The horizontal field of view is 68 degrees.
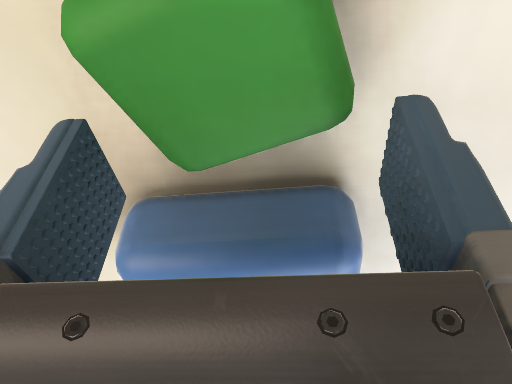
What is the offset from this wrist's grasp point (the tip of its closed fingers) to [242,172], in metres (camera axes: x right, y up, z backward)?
(-0.002, -0.003, -0.064)

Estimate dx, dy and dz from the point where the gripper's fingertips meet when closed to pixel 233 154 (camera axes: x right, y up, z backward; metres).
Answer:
(-0.002, -0.003, 0.020)

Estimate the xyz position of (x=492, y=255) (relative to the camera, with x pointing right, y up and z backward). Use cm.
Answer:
(4.5, -1.2, -7.2)

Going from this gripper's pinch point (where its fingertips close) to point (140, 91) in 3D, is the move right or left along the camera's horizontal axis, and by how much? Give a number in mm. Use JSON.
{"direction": "left", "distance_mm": 23}

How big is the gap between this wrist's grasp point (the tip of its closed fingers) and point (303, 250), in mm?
59

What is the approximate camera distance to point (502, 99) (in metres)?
0.162

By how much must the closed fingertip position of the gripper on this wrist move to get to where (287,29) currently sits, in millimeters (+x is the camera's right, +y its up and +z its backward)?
(11, 21, 50)

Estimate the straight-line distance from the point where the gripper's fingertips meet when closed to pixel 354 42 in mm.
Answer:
61

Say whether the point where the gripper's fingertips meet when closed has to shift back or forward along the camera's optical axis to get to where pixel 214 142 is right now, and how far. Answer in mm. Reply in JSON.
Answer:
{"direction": "back", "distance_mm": 25}

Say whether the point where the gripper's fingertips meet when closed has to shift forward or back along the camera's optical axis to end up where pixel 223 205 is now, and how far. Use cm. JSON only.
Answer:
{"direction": "forward", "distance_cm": 5.5}

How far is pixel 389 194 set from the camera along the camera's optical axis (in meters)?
0.122

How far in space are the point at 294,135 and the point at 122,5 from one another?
0.052 meters

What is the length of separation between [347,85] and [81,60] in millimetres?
64

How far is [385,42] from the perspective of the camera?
14.4cm

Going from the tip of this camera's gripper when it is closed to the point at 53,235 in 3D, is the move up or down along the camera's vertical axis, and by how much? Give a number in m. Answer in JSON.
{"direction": "down", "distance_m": 0.025}

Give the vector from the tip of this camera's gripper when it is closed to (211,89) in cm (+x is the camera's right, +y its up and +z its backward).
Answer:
(-0.6, 1.1, 3.9)

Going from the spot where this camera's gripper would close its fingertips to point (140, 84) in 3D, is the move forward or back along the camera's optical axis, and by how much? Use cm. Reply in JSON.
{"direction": "back", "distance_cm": 4.1}

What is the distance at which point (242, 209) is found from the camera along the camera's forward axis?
0.599ft

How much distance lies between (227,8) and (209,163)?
4.7cm

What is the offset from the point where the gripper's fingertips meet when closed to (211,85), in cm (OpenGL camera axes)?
(-0.6, 1.2, 4.0)
